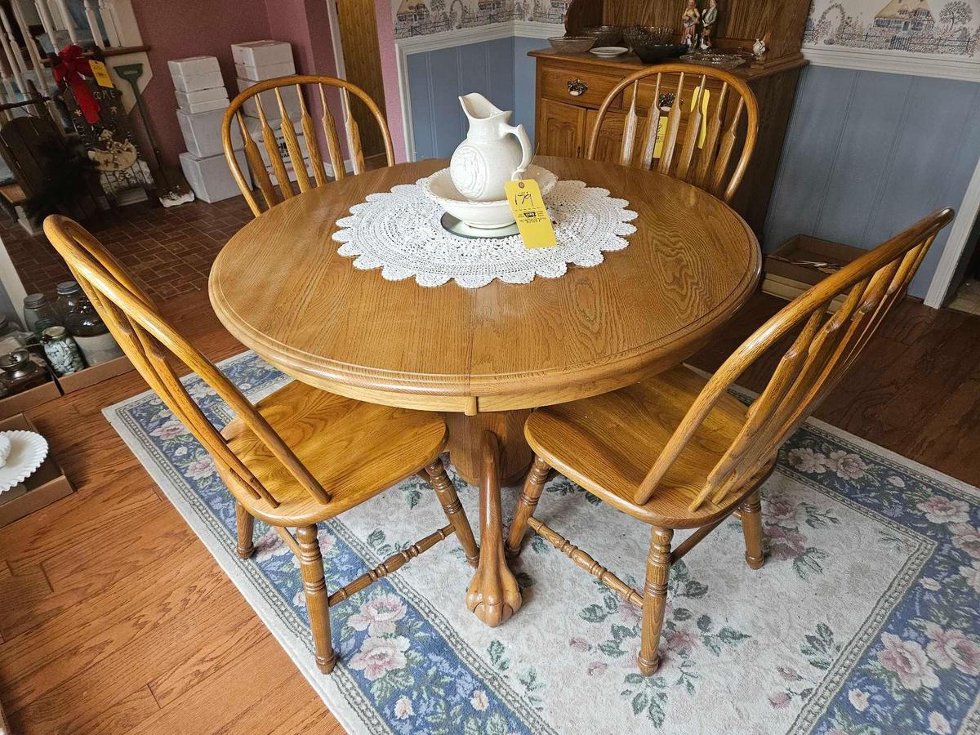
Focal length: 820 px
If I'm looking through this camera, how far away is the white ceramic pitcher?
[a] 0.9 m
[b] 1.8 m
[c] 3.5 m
[b] 1.8 m
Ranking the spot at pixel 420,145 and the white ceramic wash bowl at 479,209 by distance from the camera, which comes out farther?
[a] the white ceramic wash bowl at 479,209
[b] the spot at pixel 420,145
[b] the spot at pixel 420,145
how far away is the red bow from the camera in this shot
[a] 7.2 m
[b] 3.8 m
[b] 3.8 m
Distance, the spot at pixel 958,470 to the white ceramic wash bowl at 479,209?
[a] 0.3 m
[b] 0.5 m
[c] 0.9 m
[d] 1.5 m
[d] 1.5 m
